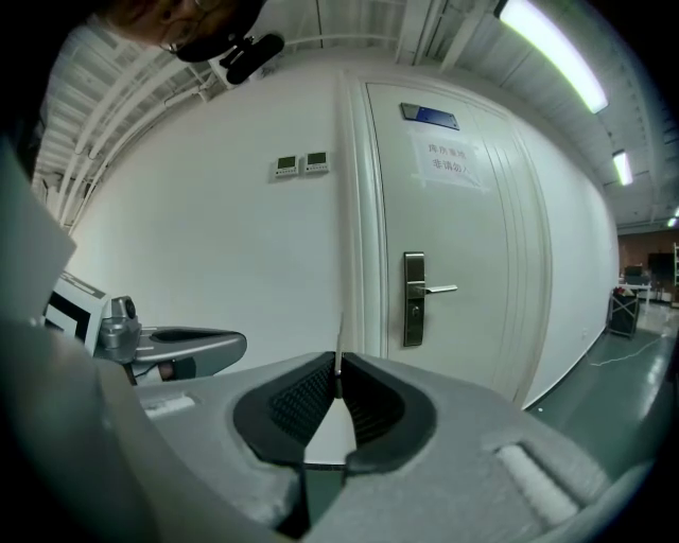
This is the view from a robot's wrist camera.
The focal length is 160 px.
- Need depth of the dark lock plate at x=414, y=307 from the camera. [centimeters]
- 50.0 centimeters
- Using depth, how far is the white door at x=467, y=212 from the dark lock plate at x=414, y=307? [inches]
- 16.3 inches
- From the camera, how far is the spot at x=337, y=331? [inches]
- 19.9 inches
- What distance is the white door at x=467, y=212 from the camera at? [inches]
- 19.5 inches
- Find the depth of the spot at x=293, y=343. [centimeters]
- 50.9 centimeters
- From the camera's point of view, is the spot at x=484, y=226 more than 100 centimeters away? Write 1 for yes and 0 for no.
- 0
